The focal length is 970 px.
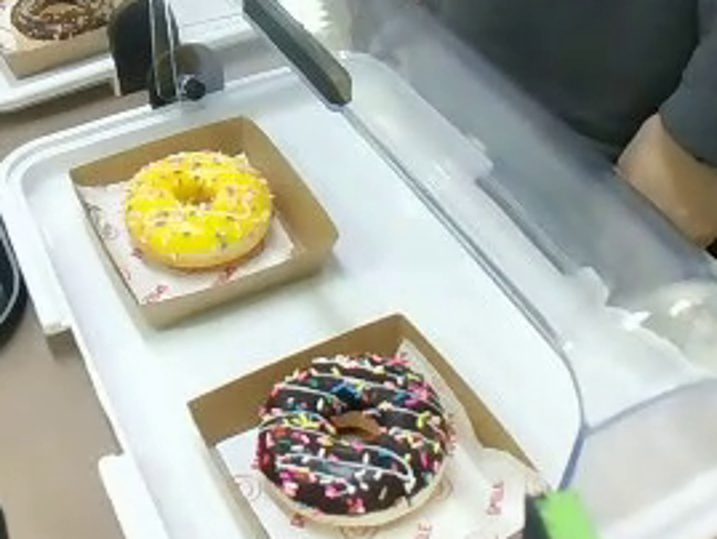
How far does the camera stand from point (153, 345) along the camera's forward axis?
0.536 meters

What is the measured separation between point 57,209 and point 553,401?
0.335 m

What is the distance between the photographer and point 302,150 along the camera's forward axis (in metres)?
0.672

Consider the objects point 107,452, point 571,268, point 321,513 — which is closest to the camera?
point 571,268

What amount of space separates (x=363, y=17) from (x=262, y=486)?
23.8cm

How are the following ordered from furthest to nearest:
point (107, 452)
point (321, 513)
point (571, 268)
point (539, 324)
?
point (107, 452)
point (321, 513)
point (571, 268)
point (539, 324)

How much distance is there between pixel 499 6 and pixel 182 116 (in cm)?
25.3

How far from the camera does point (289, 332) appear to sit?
549 millimetres

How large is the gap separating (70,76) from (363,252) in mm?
277

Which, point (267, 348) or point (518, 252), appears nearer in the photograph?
point (518, 252)

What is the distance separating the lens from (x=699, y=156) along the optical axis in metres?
0.622

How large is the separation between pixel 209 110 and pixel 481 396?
298 millimetres

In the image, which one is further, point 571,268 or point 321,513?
point 321,513

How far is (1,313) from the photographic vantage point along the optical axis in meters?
0.555

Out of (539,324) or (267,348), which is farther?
(267,348)

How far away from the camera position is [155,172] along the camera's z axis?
596 millimetres

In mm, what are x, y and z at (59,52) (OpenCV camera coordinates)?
(-237, -174, 730)

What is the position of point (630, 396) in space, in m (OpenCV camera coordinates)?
(0.095, 0.044, 0.324)

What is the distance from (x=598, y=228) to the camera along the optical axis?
37.9cm

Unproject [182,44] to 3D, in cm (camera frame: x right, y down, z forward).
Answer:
(-12.7, -16.4, 67.8)

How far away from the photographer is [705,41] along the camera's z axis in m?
0.601

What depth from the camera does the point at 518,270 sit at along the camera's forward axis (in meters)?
0.341

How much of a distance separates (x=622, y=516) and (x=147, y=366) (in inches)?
10.46
